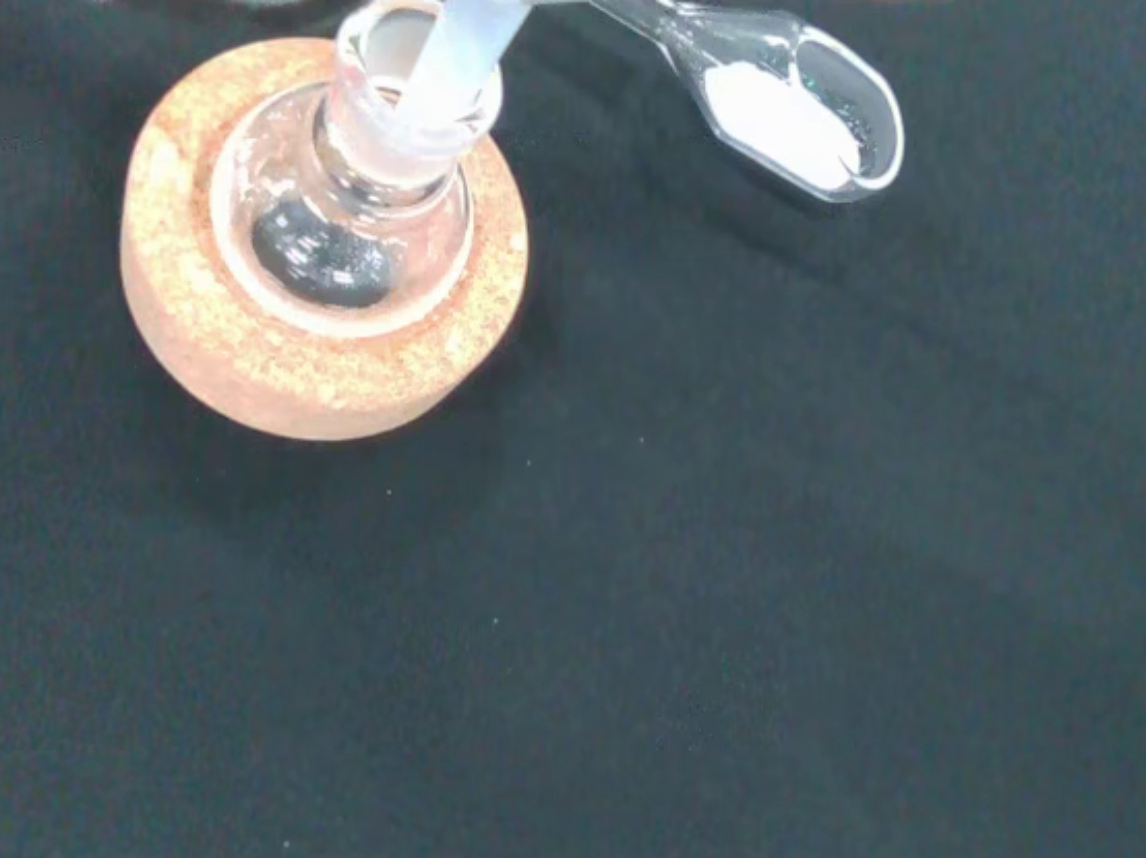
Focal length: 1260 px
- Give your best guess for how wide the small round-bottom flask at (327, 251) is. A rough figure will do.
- About 3 inches.
